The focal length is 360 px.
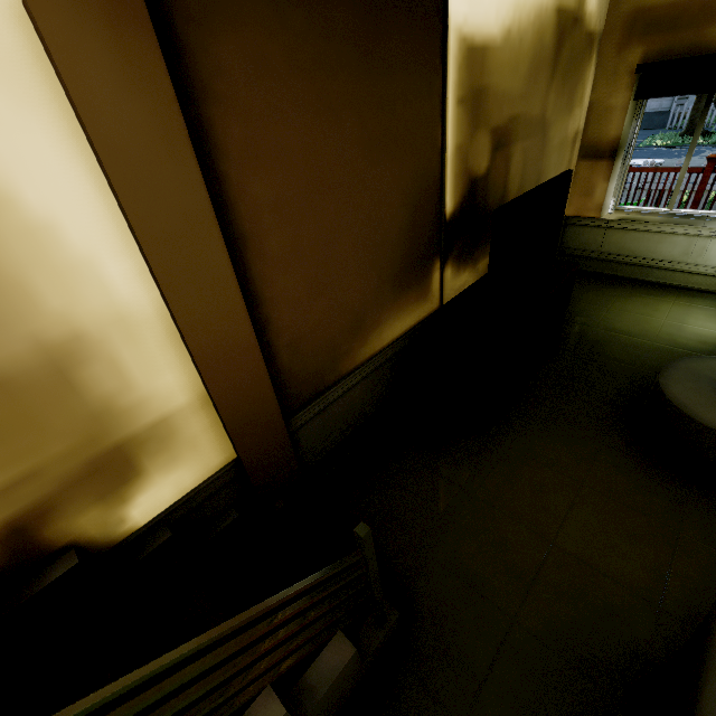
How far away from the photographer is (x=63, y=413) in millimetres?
1295

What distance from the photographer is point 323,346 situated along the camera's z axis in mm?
2168

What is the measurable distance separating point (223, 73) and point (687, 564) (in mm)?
3149

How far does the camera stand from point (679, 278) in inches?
163

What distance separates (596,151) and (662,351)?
245 centimetres

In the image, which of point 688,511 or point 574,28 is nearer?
point 688,511

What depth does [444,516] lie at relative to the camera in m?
2.27

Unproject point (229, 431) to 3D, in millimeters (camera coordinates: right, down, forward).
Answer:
(-645, 369, 1802)

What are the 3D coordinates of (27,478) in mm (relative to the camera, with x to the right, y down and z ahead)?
(-1182, 430, 1280)

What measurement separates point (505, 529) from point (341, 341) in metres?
1.51

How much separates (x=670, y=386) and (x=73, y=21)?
3.45m

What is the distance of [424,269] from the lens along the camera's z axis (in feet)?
8.80

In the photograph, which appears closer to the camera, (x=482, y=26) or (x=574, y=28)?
(x=482, y=26)

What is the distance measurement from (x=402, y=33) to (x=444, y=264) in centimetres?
146

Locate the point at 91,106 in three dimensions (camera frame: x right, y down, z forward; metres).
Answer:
(-0.78, -0.74, 1.05)

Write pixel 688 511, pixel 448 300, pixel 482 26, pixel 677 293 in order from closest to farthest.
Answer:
pixel 688 511 < pixel 482 26 < pixel 448 300 < pixel 677 293

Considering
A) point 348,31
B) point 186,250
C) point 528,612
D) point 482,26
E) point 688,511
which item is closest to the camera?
point 186,250

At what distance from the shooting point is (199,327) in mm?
1510

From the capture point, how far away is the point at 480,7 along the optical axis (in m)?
2.19

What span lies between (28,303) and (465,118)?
2656mm

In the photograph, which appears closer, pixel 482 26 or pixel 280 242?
pixel 280 242

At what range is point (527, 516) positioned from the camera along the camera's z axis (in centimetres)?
221

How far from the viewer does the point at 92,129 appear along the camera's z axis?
107 centimetres
